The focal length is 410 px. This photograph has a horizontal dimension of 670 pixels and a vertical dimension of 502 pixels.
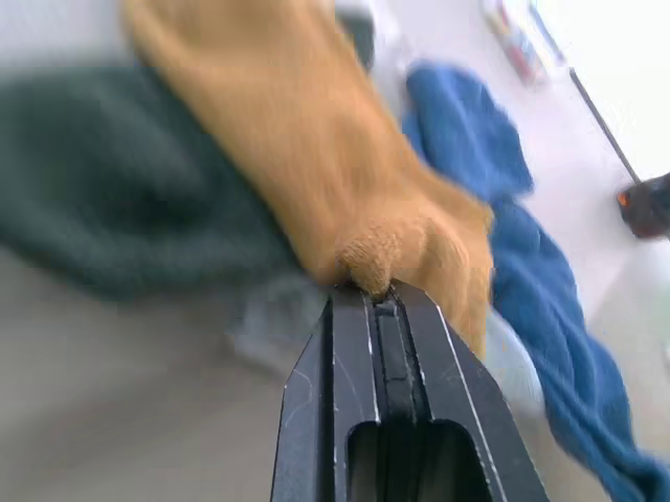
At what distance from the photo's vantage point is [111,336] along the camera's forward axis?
0.306ft

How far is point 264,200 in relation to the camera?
102 mm

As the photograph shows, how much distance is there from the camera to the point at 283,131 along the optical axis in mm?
106

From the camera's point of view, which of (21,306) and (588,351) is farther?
(588,351)

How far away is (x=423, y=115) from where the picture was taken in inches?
8.65

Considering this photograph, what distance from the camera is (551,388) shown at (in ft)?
0.504

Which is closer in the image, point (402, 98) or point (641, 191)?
point (402, 98)

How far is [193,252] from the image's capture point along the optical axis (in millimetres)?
91

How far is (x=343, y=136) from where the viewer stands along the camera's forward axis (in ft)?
0.377

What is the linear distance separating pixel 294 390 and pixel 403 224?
0.175 feet

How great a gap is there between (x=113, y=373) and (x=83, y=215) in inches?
1.40

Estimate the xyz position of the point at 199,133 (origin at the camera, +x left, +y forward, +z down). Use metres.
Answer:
(0.033, 0.103, -0.030)

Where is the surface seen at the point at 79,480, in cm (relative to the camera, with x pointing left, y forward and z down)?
(5.0, 8.2, 4.6)

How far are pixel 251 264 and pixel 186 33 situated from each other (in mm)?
69

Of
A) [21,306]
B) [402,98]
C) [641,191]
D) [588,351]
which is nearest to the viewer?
[21,306]

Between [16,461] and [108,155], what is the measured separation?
64 millimetres

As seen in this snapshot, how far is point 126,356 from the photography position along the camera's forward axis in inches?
3.70
